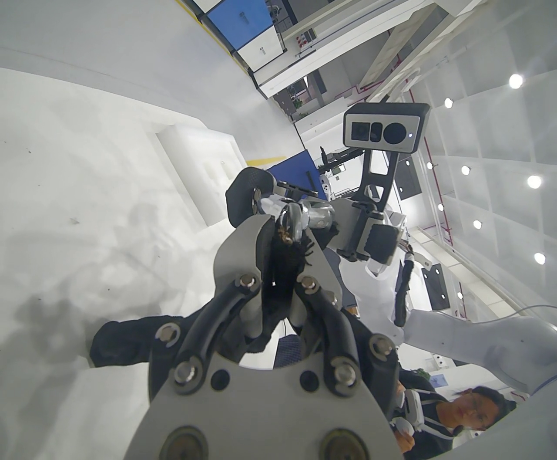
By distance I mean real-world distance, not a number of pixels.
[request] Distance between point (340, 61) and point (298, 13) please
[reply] Estimated: 240 cm.
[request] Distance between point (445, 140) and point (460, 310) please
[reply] Estimated: 492 cm.
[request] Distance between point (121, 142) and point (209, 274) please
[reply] Estimated: 25 cm.
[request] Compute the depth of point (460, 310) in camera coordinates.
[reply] Its depth is about 581 cm.
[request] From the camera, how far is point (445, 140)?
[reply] Its depth is about 539 cm.
